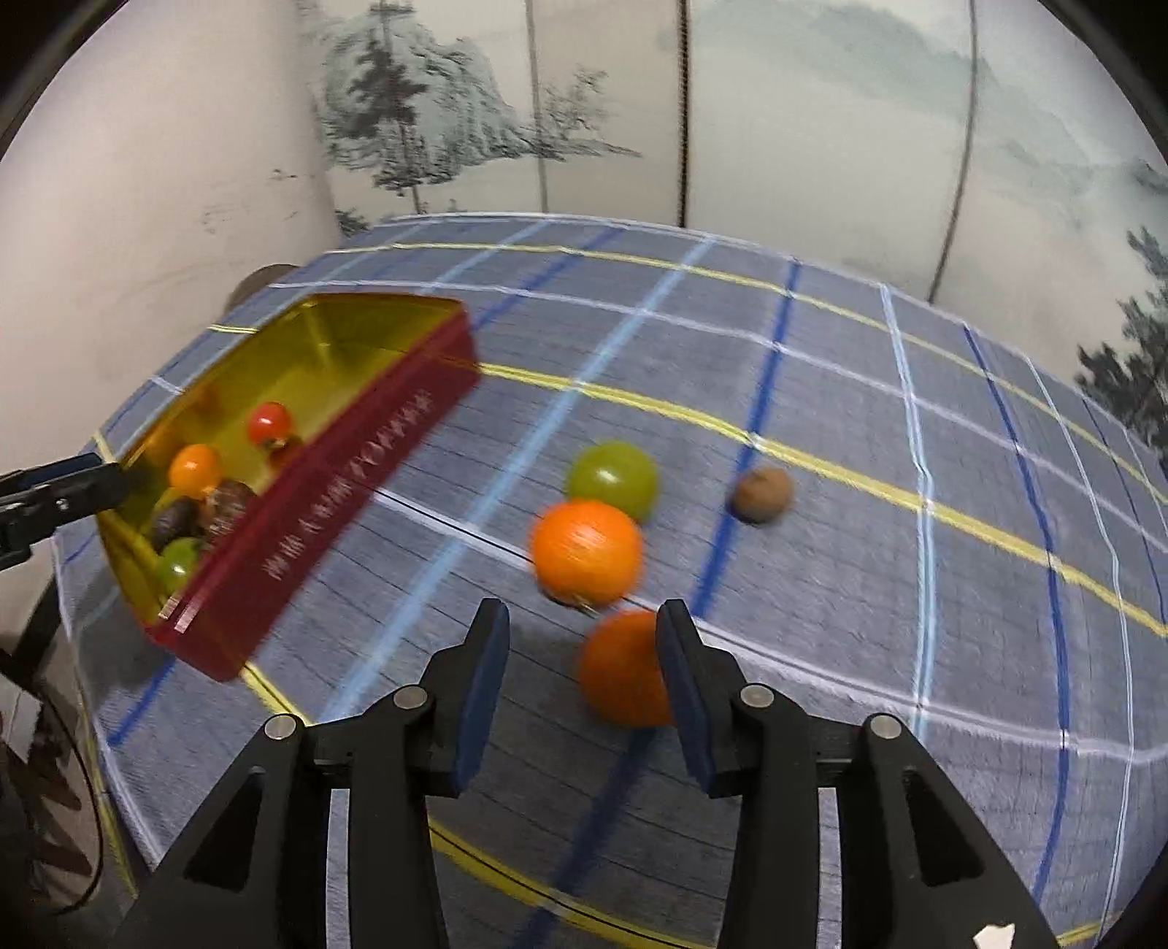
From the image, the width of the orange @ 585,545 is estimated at 0.036 m.
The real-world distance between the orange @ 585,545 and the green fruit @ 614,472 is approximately 0.036 m.
